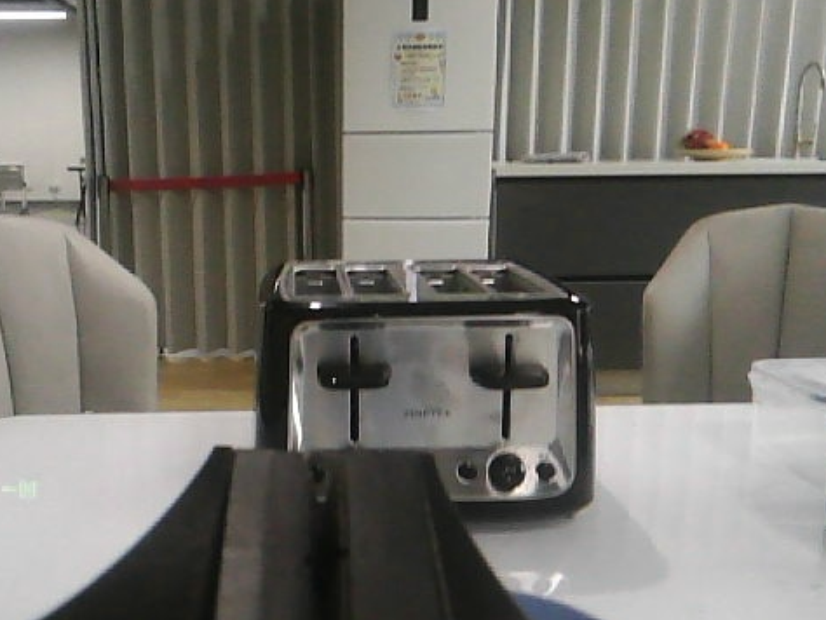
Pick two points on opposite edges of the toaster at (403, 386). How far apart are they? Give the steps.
Real size ≈ 25.2 cm
Edges: (258, 386), (593, 386)
Apparent size = 593 - 258 = 335 px
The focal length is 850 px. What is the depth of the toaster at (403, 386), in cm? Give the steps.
Distance = focal length × real size / apparent size = 850 × 25.2 / 335 = 63.9 cm
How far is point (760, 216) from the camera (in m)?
1.743
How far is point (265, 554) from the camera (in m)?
0.092
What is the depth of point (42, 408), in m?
1.669
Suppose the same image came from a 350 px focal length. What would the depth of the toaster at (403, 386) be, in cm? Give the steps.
Distance = focal length × real size / apparent size = 350 × 25.2 / 335 = 26.3 cm
